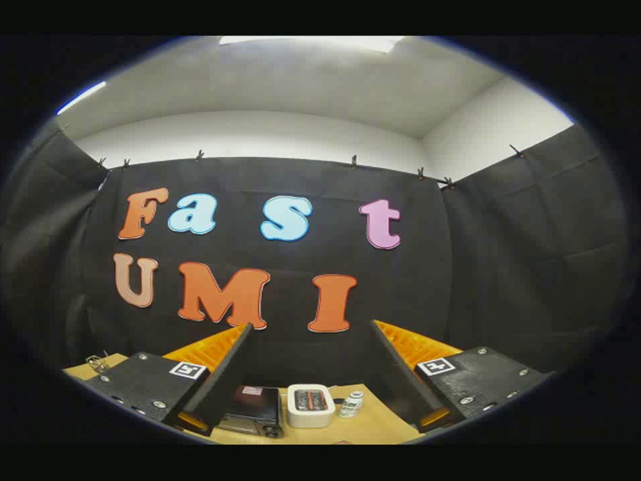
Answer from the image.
### Do you think pixel (294, 360) or pixel (252, 218) is closer to the camera?
The nearer one is pixel (294, 360).

### What distance is there between pixel (133, 195) and the black cloth booth wall near (279, 267)? [centimetres]
Roughly 88.6 cm.

### camera-to-pixel (414, 274) minus camera-to-pixel (268, 280)? [centimetres]
Around 12.5 cm deeper.

### What's the camera's distance to pixel (203, 262)? [centimetres]
About 77.2 cm from the camera.

